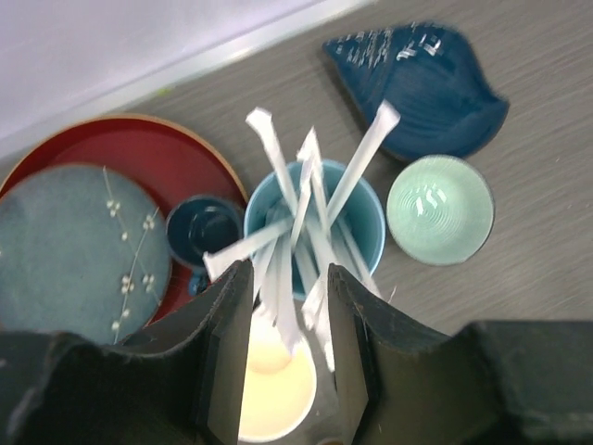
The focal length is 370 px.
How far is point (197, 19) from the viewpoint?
401 millimetres

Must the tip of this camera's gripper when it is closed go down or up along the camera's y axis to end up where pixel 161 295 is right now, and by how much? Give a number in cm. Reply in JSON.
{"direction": "down", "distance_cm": 5.8}

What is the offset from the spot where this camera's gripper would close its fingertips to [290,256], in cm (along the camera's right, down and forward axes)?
(-0.2, 0.5, 11.2)

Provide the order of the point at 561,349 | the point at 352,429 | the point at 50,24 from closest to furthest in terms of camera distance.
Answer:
the point at 561,349
the point at 352,429
the point at 50,24

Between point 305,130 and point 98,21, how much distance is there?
23.3 centimetres

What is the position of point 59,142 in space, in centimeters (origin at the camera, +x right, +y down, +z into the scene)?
(-27.1, -9.4, 41.0)

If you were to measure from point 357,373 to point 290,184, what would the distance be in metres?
0.192

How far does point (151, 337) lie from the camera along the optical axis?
7.3 centimetres

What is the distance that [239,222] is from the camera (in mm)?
360

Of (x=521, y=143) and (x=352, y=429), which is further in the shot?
(x=521, y=143)

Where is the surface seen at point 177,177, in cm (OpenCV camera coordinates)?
(-14.0, -5.5, 42.4)

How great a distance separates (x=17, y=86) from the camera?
38.0cm

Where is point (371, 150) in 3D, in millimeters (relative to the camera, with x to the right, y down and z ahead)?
(47, -47, 234)

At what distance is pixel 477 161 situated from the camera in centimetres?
42.9

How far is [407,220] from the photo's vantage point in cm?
39.6

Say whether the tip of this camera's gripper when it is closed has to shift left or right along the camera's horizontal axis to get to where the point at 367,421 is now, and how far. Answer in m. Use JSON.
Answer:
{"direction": "right", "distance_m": 0.018}

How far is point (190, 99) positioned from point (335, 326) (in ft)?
1.272

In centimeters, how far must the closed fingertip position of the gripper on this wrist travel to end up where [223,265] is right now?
8.1

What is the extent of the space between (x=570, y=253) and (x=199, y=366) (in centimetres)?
49.2

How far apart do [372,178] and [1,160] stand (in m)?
0.450

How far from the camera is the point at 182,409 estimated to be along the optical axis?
0.060 metres

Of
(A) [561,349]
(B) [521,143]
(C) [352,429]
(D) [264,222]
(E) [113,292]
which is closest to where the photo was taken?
(A) [561,349]

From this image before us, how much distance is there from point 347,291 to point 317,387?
1.138 ft

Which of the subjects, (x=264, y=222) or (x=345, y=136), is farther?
(x=345, y=136)

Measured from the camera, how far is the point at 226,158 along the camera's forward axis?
428 millimetres

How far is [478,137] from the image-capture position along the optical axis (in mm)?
403

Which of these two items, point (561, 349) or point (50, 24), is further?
point (50, 24)
